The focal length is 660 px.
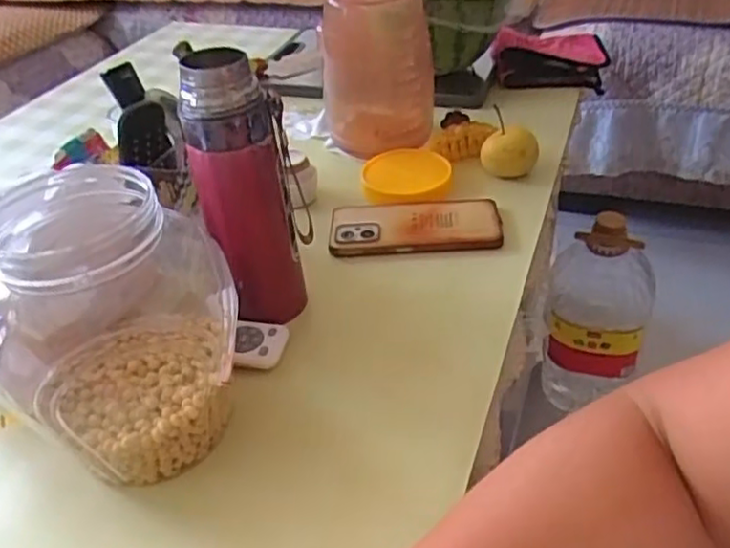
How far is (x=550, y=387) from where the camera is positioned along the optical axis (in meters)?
1.14

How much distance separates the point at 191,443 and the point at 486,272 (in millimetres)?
292

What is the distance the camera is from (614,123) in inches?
49.91

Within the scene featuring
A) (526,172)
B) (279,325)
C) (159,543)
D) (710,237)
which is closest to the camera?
(159,543)

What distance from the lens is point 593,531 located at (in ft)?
0.99

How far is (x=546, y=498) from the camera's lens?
30.4 cm

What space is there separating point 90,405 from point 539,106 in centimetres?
65.8

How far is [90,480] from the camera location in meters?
0.44

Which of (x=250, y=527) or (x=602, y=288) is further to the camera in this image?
(x=602, y=288)

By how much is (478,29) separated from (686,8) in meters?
0.83

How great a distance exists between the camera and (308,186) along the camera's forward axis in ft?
2.25

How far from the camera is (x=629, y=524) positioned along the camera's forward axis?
1.007 feet

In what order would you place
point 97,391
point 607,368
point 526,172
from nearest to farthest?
point 97,391, point 526,172, point 607,368

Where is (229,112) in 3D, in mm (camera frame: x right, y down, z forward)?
(-88, -106, 439)

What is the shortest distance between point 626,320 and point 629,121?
1.489ft

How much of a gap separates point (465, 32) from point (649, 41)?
58.4 centimetres

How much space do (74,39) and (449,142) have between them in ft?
3.71

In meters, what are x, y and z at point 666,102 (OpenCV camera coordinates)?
(0.577, -0.328, 1.237)

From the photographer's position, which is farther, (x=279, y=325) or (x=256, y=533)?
(x=279, y=325)

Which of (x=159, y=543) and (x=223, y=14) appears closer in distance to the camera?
(x=159, y=543)

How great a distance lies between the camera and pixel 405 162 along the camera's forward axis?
28.05 inches

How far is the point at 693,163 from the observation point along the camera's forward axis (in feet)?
4.15

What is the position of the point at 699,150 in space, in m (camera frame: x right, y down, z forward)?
(0.652, -0.240, 1.255)
